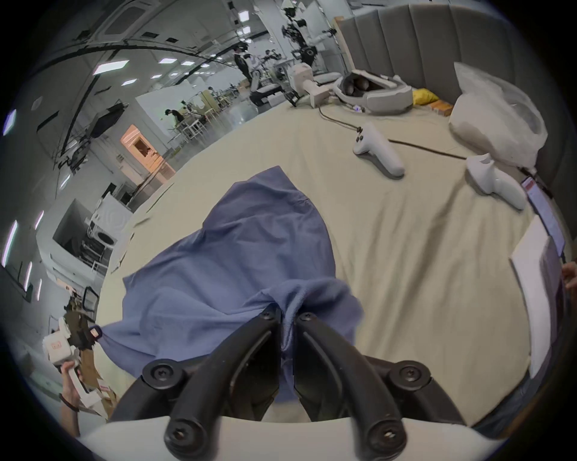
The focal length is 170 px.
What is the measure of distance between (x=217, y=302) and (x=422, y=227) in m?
0.273

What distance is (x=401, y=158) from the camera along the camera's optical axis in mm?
236

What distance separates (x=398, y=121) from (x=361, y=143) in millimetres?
162

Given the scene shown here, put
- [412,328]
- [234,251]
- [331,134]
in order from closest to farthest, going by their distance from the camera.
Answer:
[412,328]
[234,251]
[331,134]

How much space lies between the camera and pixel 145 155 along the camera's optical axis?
5117 mm

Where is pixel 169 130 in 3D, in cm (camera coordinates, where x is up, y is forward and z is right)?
(398.3, 489.3, -469.3)

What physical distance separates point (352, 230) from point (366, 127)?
19.9 centimetres

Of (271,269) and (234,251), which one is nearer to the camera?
(271,269)

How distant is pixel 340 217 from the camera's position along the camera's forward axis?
22.6 centimetres

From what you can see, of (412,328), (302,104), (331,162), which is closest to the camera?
(412,328)

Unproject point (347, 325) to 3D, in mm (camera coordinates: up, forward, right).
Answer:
(-87, 136, 54)

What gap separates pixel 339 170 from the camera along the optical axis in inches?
10.85

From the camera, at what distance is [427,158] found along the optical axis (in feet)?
0.698

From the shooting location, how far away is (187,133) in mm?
4630

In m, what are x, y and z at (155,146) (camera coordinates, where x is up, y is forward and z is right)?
(3.439, 4.975, -5.427)

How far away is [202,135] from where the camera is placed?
4.187 meters

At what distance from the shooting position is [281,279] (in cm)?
18.5

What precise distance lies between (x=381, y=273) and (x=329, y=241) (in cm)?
7.5

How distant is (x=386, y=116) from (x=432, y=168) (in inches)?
8.69

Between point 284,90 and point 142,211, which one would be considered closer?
point 142,211

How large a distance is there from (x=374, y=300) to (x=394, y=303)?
22 mm

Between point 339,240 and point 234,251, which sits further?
point 234,251

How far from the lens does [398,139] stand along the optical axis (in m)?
0.261
